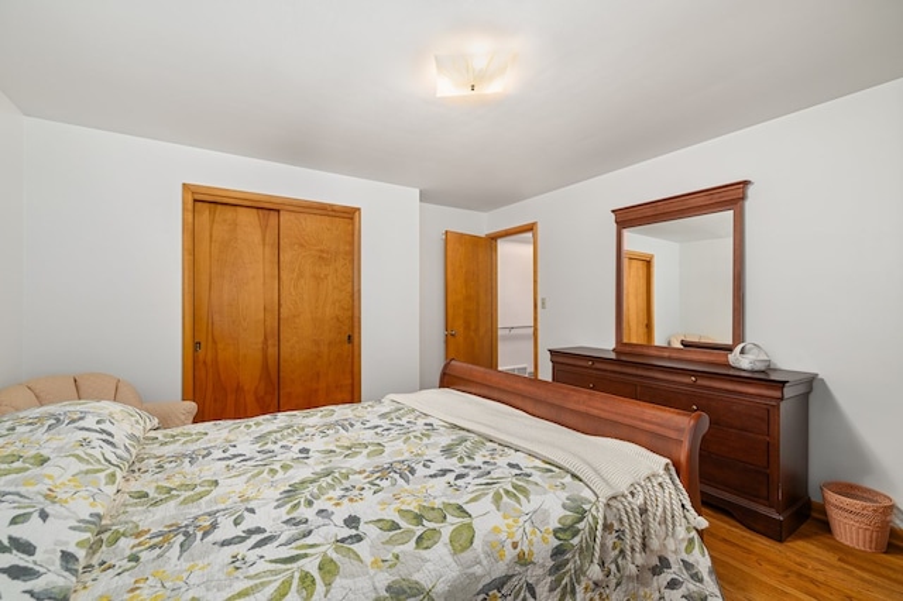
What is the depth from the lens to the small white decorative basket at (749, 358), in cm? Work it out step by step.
Opposite edges: (728, 355), (771, 364)
Physical size across the view: about 27.1 cm
Apparent size = sqrt((771 - 728)^2 + (364 - 355)^2) = 44 px
Focal length: about 390 px
Depth = focal length * physical size / apparent size = 390 * 27.1 / 44 = 240.2 cm
